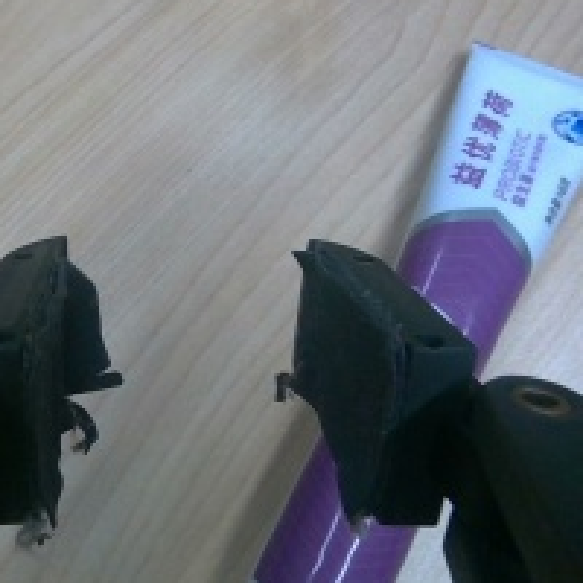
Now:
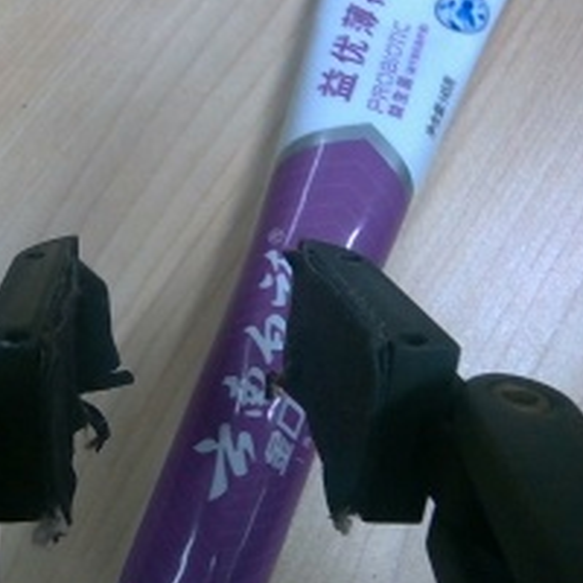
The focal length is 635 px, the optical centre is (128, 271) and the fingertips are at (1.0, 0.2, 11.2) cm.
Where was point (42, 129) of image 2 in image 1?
[203, 191]
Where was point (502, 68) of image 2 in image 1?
out of view
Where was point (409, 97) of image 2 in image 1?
[530, 191]
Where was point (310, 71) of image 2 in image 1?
[443, 162]
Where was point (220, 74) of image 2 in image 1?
[358, 161]
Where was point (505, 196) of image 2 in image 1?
out of view
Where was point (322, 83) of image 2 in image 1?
[453, 172]
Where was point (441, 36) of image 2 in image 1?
[558, 145]
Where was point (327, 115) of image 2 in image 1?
[458, 198]
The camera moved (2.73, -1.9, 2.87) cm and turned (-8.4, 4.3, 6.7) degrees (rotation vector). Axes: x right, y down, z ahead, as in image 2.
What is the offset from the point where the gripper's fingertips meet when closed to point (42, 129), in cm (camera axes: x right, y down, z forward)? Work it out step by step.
Same point in image 1: (203, 191)
Lens distortion: small
Corrected for the turn = (203, 191) rotated by (8.4, -4.3, -6.7) degrees = (141, 89)
Shift in x = 141 - 42 = 99 px
Pixels from centre = 141 - 128 = 13 px
Depth = (focal length · move right - pixels from centre · move ahead) / shift = (635 · 2.73 - 13 · 2.87) / 99 = (1733.55 - 37.31) / 99 = 1696.24 / 99 = 17.1 cm
Right of the camera = (x - centre x) · depth / focal length = (42 - 128) · 17.1 / 635 = -2.3 cm
Down from the camera = (y - centre y) · depth / focal length = (129 - 271) · 17.1 / 635 = -3.8 cm
From the fingertips = (right, down, depth) - fingertips = (-2.3, -3.8, 17.1) - (1.0, 0.2, 11.2) = (-3.3, -4.0, 5.9) cm
Would the fingertips close on that exact spot? no
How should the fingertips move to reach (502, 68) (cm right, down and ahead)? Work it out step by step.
Same point in image 1: out of view, so can't triangulate
Depth ≈ 16.1 cm
Right of the camera = (x - centre x) · depth / focal length = (502 - 128) · 16.1 / 635 = 9.5 cm
Down from the camera = (y - centre y) · depth / focal length = (68 - 271) · 16.1 / 635 = -5.1 cm
From the fingertips = (right, down, depth) - fingertips = (9.5, -5.1, 16.1) - (1.0, 0.2, 11.2) = (8.5, -5.3, 4.9) cm
Would the fingertips close on that exact spot? no
